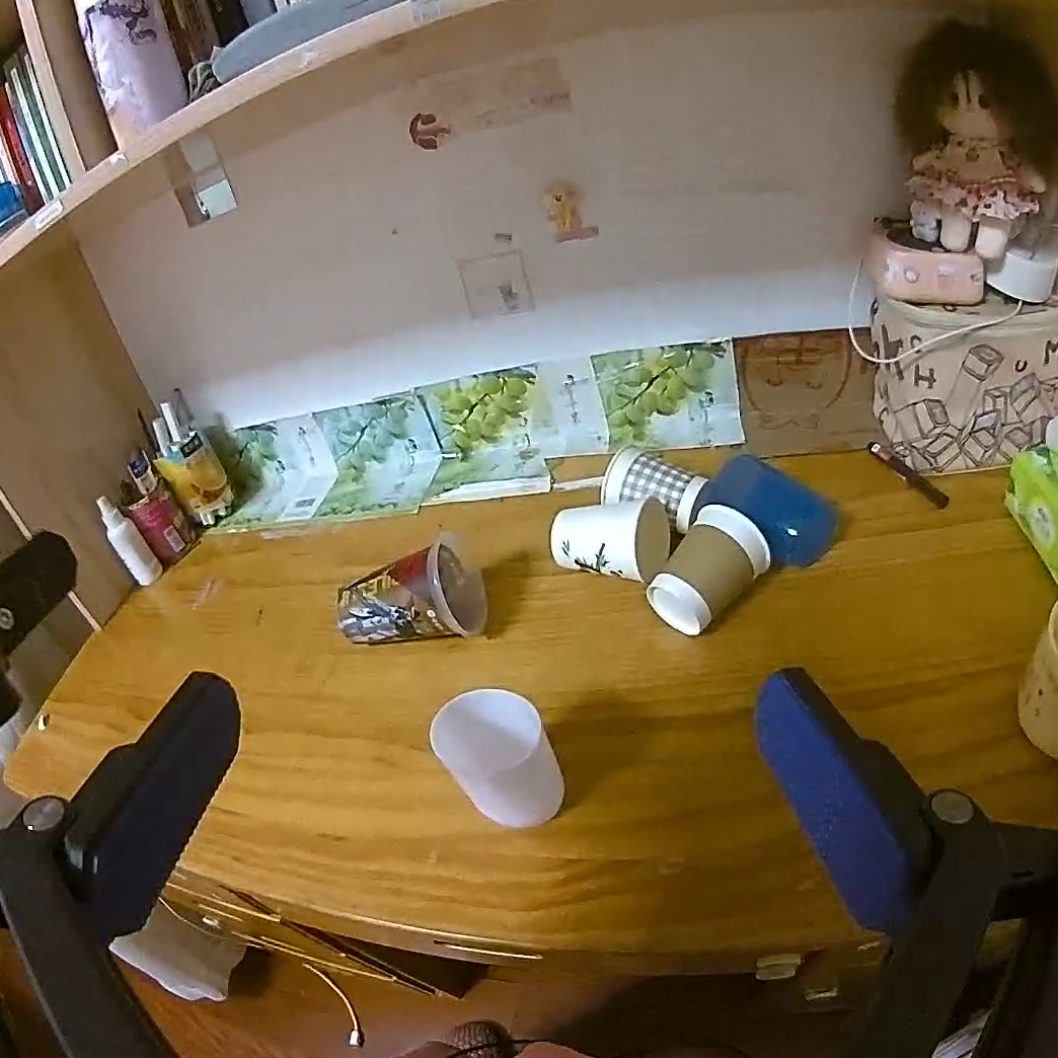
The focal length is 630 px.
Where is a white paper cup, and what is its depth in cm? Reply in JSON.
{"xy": [608, 540], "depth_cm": 48.9}
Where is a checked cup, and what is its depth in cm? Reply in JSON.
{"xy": [644, 477], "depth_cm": 53.2}
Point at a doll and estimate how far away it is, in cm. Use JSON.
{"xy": [974, 163], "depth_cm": 36.1}
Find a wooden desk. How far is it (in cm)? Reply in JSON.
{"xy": [693, 792], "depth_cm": 34.8}
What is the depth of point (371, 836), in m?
0.38
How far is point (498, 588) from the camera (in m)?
0.56
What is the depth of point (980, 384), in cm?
43.3
